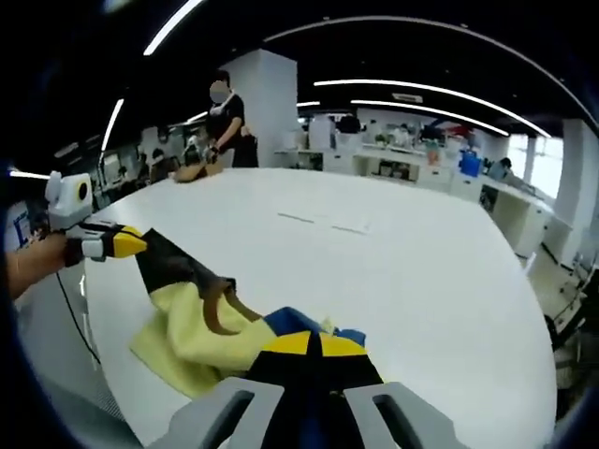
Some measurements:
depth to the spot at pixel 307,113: 185 inches.
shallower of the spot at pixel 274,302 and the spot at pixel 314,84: The spot at pixel 274,302.
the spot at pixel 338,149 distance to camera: 89 inches.
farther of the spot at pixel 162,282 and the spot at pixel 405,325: The spot at pixel 405,325.
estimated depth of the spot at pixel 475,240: 17 inches.
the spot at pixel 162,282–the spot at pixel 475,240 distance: 28 inches.
